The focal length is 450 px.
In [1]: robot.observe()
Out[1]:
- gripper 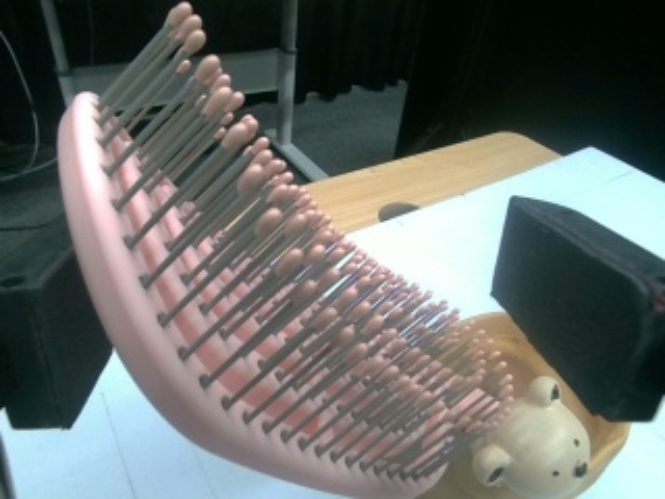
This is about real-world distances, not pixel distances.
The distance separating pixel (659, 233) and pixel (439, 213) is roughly 18.7 centimetres.
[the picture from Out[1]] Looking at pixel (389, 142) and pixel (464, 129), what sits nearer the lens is pixel (464, 129).
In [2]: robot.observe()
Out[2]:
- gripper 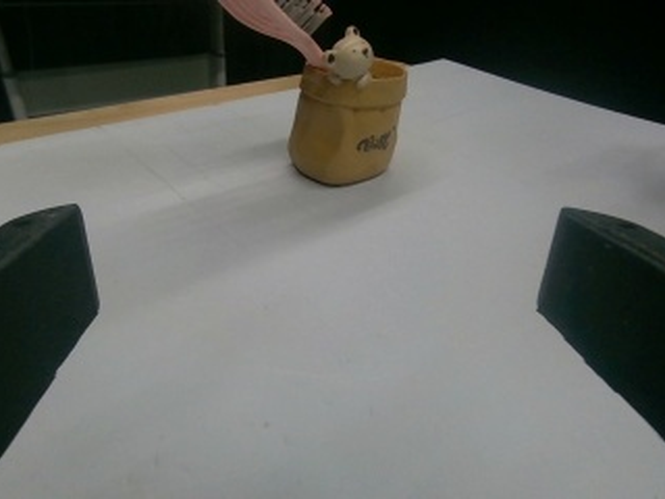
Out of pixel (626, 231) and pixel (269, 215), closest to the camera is pixel (626, 231).
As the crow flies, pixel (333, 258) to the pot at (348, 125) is 10.2 centimetres.
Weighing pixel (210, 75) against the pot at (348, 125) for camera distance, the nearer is the pot at (348, 125).
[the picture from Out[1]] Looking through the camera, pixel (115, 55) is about 136.7 centimetres away.
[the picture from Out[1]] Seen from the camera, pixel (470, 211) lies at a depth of 39.3 centimetres.
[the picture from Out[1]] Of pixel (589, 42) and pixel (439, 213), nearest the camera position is pixel (439, 213).
